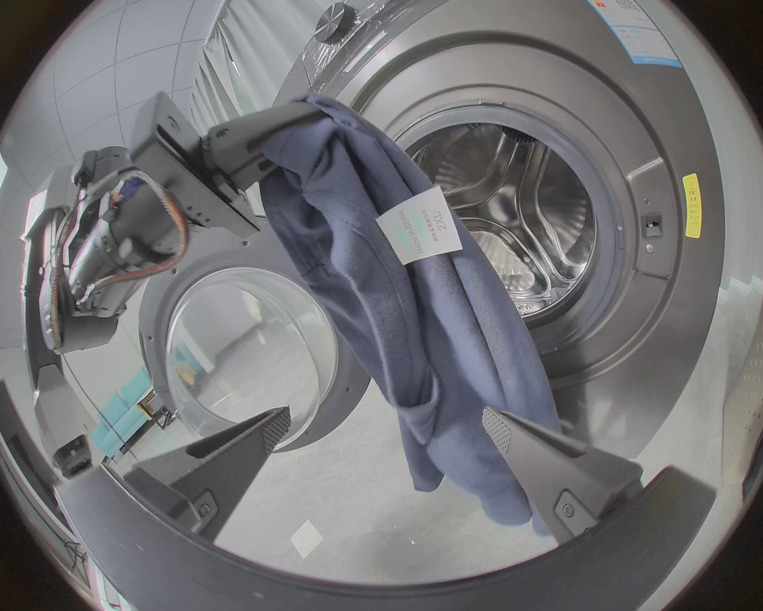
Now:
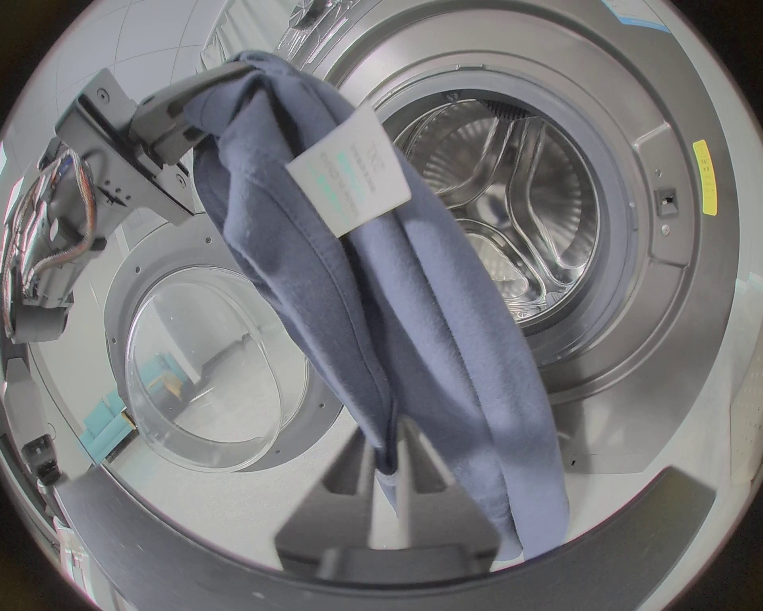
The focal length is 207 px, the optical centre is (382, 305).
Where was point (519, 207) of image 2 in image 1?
[528, 207]
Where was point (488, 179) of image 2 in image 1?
[500, 181]
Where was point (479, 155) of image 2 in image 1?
[490, 156]
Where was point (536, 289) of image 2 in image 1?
[541, 284]
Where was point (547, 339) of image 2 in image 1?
[549, 331]
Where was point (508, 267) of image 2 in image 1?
[516, 262]
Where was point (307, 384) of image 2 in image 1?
[336, 370]
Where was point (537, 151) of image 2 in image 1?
[546, 155]
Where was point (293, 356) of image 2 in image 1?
[324, 346]
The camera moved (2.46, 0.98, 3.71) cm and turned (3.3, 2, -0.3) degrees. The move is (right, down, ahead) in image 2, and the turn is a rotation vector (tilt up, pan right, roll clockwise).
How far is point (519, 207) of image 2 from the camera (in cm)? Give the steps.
Same point in image 1: (528, 207)
Lens distortion: too large to triangulate
Estimated depth ≈ 33.9 cm
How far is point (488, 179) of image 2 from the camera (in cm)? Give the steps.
Same point in image 1: (500, 181)
Lens distortion: too large to triangulate
Estimated depth ≈ 34.5 cm
